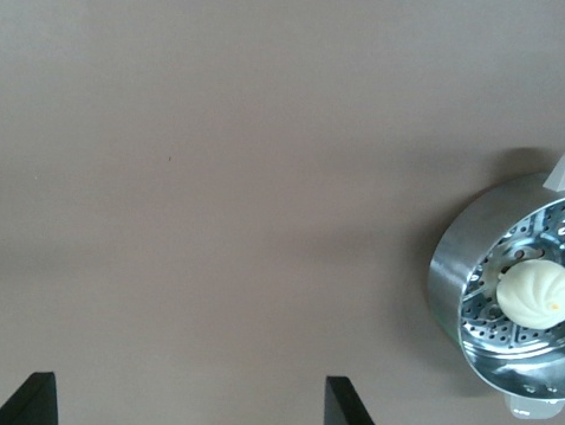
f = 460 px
<question>Is the steamer pot at (453, 290) located on the left relative to the gripper in this image? Reply YES or NO.</question>
<answer>NO</answer>
<question>Is the steamer pot at (453, 290) beyond where the jaws end up after a 20 cm advance along their pointing direction? Reply YES or NO.</question>
<answer>YES</answer>
